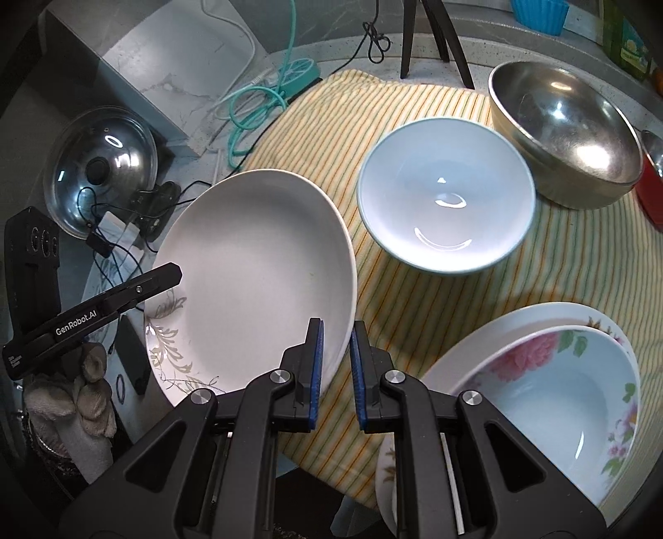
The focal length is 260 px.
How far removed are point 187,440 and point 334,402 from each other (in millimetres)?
140

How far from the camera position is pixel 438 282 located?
169mm

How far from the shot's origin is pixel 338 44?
1.187ft

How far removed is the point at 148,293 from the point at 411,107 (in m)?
0.307

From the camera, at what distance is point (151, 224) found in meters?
0.409

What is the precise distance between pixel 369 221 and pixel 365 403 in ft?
0.329

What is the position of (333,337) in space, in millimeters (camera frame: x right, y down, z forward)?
(0, 38, 125)

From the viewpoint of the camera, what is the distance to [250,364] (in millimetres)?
152

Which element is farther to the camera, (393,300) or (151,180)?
(151,180)

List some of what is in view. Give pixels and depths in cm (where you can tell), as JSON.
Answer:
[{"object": "pale blue bowl", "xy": [446, 199], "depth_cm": 17.2}, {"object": "steel bowl", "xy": [568, 133]}, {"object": "flowered bowl", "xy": [568, 398]}, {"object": "yellow striped cloth", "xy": [414, 315], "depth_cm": 16.9}]

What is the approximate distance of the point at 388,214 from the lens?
15.8 centimetres

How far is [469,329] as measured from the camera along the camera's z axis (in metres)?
0.151

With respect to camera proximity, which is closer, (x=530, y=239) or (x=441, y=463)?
(x=441, y=463)

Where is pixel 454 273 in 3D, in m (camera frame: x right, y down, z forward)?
(0.060, 0.005, 0.118)

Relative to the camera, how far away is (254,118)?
1.229 ft

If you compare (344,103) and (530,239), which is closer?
(530,239)

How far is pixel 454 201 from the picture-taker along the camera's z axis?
0.553ft

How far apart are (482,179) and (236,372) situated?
21.1 centimetres
